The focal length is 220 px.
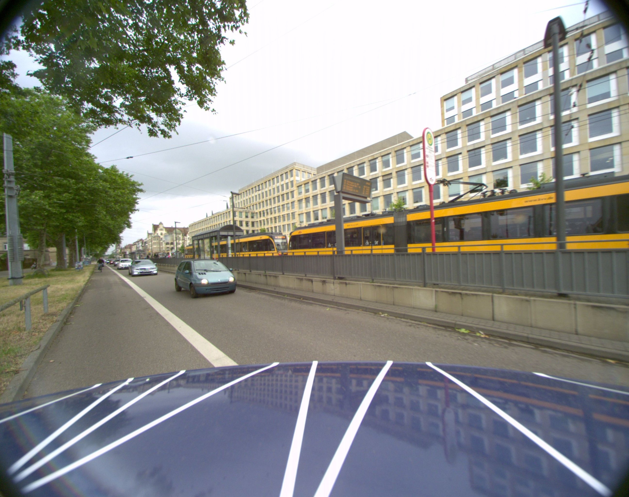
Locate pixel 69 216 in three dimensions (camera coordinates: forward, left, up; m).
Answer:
(18.56, 20.72, 2.93)

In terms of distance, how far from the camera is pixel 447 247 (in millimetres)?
11709

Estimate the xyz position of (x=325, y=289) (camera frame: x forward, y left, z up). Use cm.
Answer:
(727, -33, -127)

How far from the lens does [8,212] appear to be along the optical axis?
51.4ft

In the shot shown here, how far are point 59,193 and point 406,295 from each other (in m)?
27.7

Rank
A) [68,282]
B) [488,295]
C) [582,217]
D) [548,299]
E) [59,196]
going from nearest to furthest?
[548,299], [488,295], [582,217], [68,282], [59,196]

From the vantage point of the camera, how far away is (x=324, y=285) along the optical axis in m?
7.29

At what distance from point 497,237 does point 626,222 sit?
4575 mm

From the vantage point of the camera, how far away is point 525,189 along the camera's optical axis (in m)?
27.7

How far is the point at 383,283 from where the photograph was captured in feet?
19.2

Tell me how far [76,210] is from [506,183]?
53.5 meters

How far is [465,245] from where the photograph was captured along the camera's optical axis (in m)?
11.1

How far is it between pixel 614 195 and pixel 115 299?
1927 centimetres

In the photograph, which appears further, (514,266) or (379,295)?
(379,295)

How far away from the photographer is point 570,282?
3521 mm

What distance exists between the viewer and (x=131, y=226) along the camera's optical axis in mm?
49666

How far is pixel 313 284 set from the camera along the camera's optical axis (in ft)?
25.2

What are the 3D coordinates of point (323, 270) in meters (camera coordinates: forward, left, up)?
(7.50, -0.26, -0.66)

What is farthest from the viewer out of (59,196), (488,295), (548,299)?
(59,196)

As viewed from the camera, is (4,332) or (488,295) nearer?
(488,295)

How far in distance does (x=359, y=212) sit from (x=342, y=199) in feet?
130

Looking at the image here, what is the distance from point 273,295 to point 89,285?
13626 mm

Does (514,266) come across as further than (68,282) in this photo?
No
